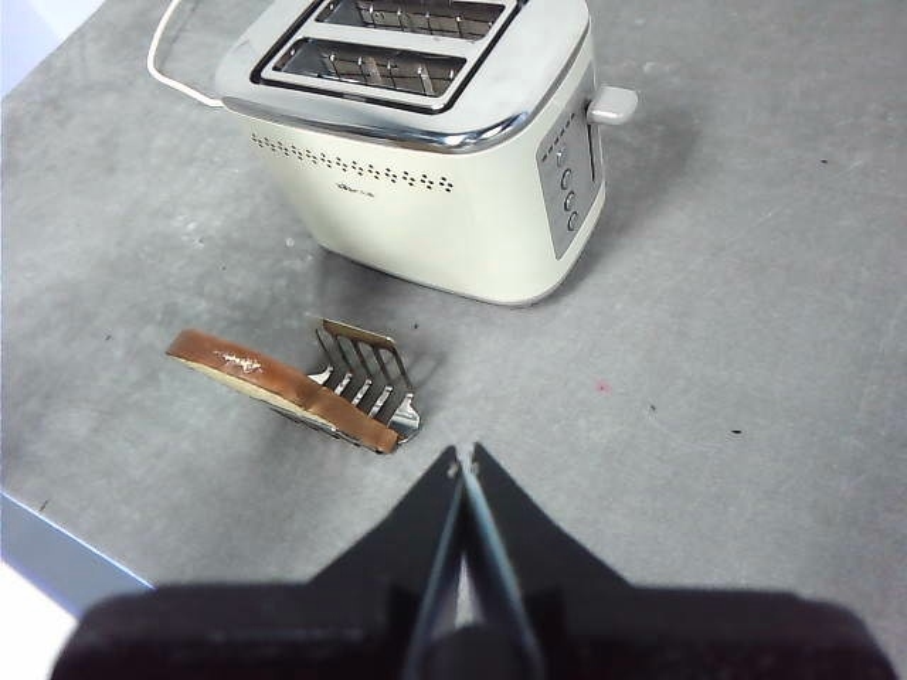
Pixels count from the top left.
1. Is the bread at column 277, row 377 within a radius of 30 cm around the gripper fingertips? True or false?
True.
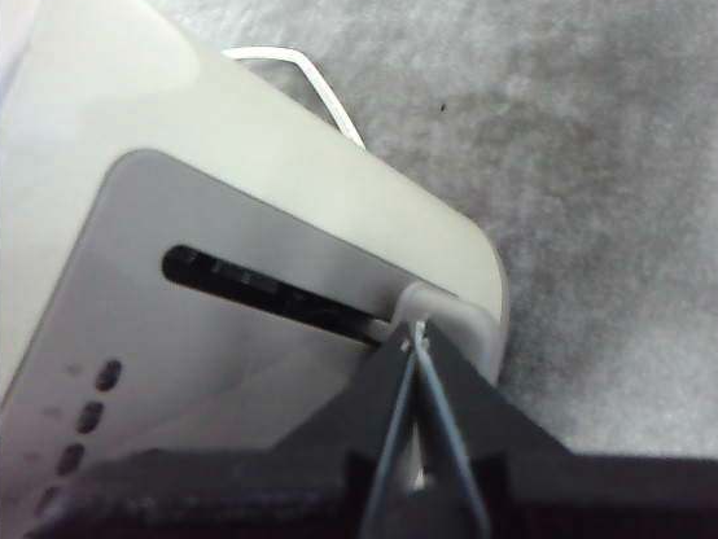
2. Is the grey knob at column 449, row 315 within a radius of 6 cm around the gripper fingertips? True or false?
True.
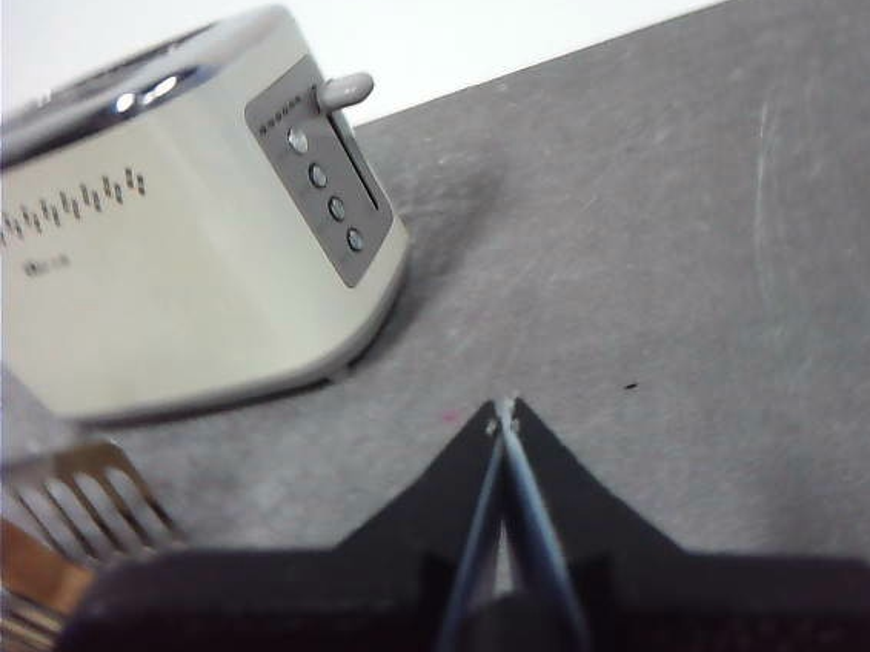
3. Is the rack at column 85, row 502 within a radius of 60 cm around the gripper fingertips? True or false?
True.
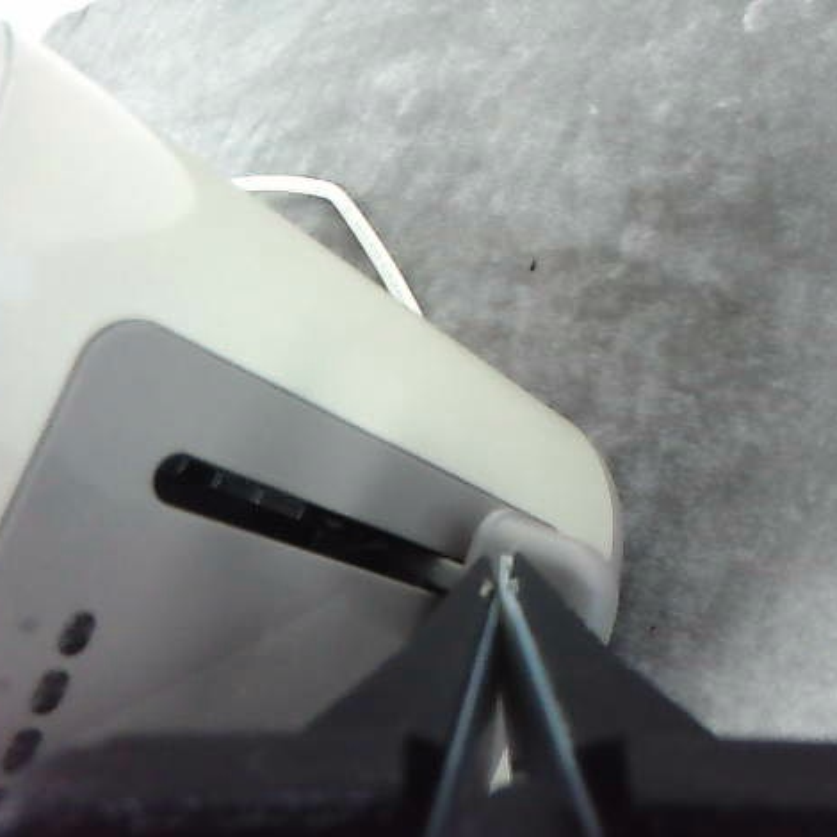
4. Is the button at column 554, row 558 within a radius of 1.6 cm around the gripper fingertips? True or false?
False.
